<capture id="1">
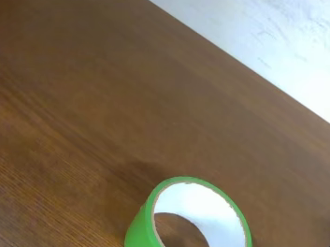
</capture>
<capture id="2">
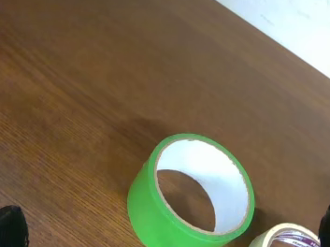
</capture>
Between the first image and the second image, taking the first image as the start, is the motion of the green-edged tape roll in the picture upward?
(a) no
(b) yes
(b)

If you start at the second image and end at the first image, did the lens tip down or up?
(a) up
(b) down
(a)

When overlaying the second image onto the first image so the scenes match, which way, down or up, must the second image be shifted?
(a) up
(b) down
(b)

